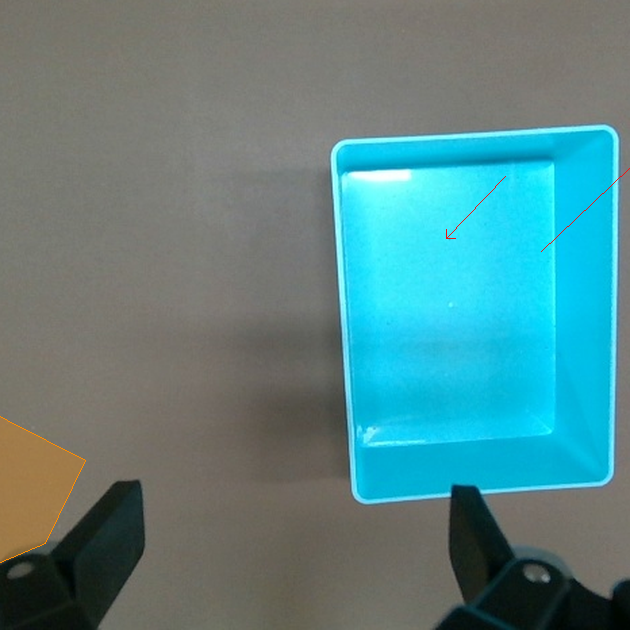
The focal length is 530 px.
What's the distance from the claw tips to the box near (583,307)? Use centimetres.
Estimated at 43.2 cm.

